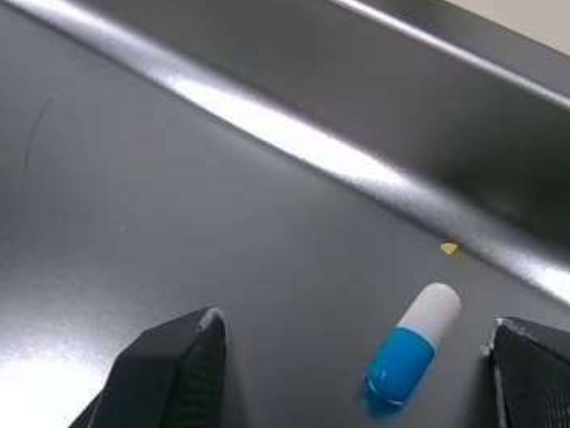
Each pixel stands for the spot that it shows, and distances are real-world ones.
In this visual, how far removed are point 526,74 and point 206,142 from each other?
6.1 cm

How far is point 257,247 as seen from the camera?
11.5cm

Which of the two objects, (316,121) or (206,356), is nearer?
(206,356)

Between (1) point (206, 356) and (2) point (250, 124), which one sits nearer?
(1) point (206, 356)

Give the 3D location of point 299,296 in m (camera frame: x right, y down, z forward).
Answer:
(0.002, 0.014, 0.109)

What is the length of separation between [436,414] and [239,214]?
0.165 ft

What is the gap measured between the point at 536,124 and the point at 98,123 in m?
0.08

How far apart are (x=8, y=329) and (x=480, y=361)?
7.8 centimetres

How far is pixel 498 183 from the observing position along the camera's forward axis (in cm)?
11.3

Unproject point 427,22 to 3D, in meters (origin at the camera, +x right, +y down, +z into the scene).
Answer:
(0.025, -0.033, 0.115)

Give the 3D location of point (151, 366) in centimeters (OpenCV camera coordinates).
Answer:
(-1.7, 2.0, 8.2)

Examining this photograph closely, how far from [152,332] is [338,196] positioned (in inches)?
1.79

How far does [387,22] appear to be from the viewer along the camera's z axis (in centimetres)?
11.5

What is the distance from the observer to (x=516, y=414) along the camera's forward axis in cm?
9.8

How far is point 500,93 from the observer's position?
0.11 metres

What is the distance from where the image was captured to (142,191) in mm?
123

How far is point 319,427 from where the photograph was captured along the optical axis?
0.313 feet

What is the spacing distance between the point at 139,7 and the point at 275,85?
35 millimetres

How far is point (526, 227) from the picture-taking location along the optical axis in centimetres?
11.3

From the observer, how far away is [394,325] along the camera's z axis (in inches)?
4.16
